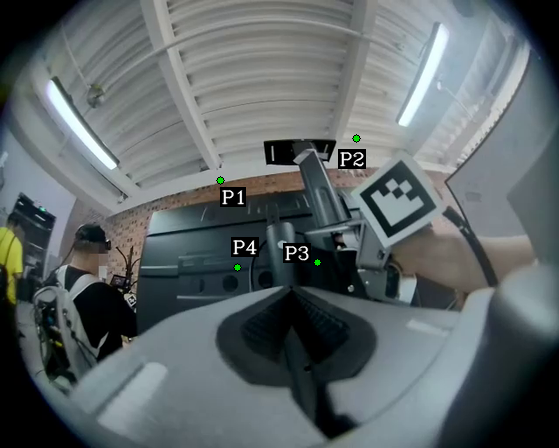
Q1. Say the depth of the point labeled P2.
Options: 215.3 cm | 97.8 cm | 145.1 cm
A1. 145.1 cm

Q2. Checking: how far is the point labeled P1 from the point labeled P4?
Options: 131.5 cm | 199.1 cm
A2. 131.5 cm

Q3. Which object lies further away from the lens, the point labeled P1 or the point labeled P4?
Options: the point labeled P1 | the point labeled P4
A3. the point labeled P1

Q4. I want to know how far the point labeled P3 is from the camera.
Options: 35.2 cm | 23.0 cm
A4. 23.0 cm

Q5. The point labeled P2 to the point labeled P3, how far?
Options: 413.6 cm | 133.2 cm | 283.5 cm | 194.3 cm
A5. 194.3 cm

